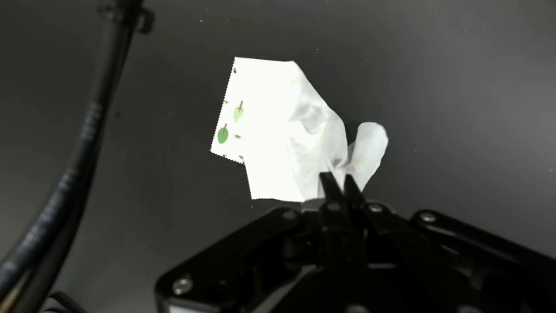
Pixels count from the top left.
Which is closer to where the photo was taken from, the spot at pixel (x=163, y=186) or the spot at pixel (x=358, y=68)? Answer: spot at pixel (x=358, y=68)
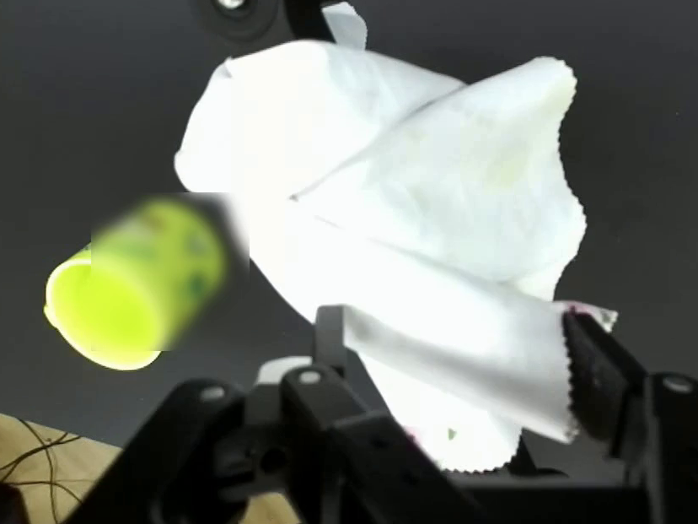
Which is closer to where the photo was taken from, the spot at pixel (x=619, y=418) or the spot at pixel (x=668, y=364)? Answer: spot at pixel (x=619, y=418)
